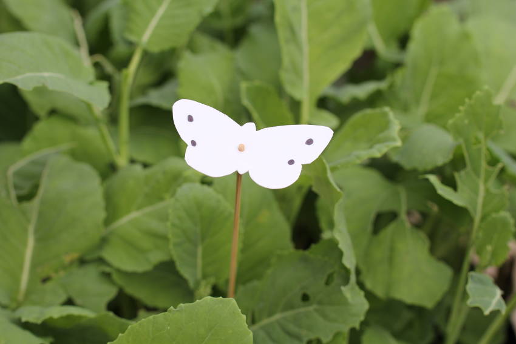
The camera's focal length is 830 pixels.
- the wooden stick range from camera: 33.2 centimetres
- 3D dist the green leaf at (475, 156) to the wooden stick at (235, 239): 12.7 centimetres
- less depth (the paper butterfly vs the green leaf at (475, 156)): the paper butterfly
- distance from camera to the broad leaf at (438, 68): 48.2 centimetres
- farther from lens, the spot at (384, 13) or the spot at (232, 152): the spot at (384, 13)
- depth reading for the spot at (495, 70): 51.1 centimetres
